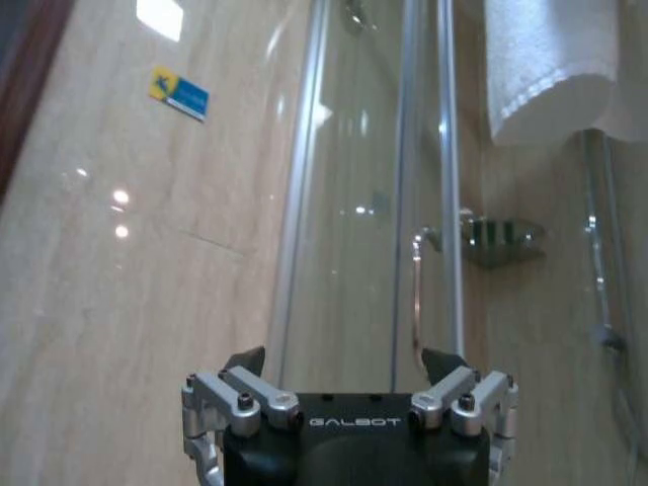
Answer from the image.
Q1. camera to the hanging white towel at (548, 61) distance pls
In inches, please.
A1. 15.1 inches

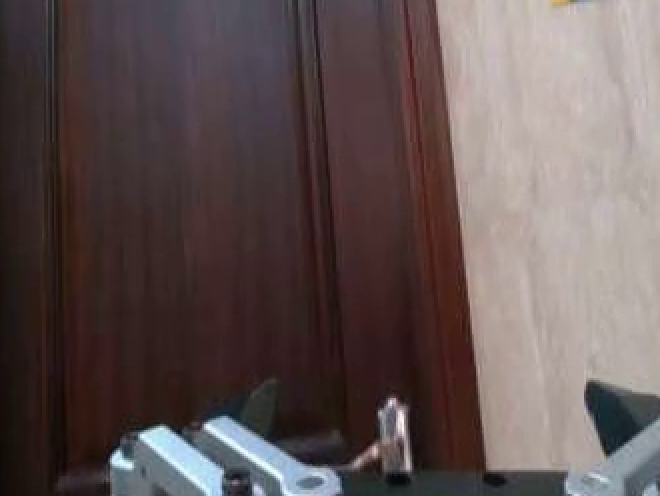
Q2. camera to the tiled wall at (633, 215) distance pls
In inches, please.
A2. 32.0 inches

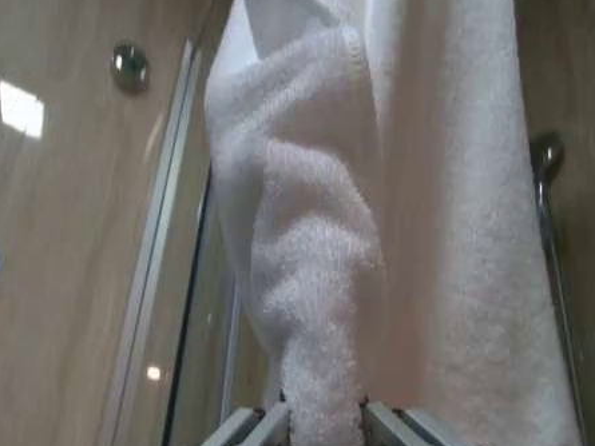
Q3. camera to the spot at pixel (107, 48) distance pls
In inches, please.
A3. 42.0 inches

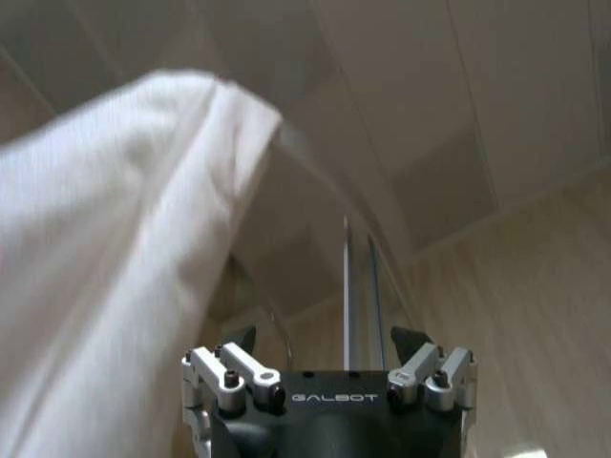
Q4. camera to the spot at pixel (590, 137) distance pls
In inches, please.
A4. 36.1 inches

